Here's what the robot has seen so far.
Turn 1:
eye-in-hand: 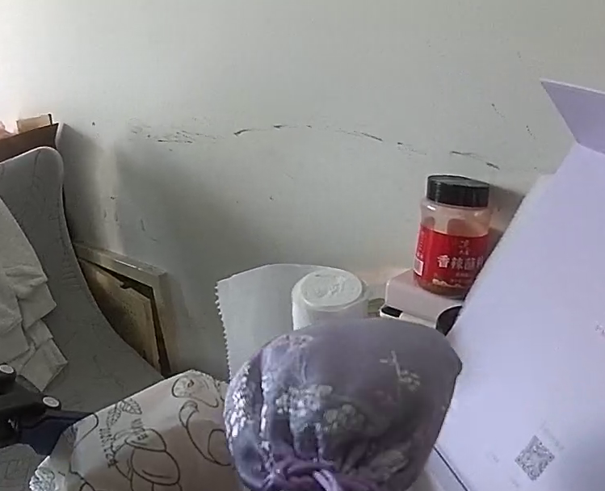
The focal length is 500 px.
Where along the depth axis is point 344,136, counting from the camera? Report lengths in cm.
56.9 cm

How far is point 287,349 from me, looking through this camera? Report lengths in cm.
11.3 cm

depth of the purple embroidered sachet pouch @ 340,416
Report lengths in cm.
9.3 cm

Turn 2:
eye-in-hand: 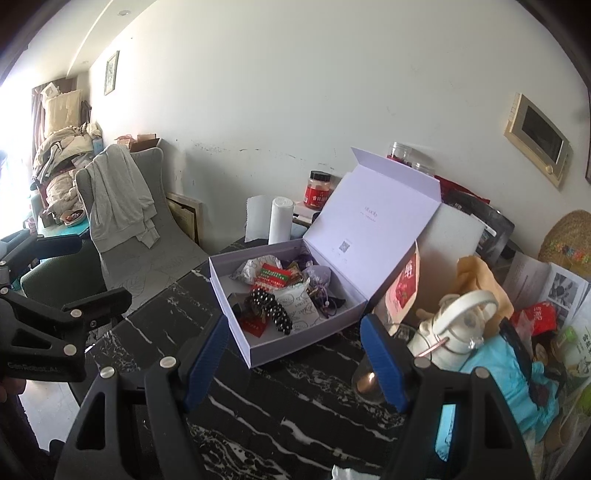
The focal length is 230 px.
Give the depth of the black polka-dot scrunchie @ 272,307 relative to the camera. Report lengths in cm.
33.6 cm

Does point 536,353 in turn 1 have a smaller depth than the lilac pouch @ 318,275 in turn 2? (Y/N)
Y

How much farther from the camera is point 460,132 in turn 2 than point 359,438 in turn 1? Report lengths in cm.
31.0 cm

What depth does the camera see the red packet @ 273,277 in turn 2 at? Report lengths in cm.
42.0 cm

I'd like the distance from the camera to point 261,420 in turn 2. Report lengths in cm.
24.9 cm

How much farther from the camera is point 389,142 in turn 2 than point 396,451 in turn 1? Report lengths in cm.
42.5 cm

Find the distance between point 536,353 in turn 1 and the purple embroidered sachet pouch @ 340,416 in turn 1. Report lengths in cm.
21.3 cm

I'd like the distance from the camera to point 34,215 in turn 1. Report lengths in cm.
87.8 cm

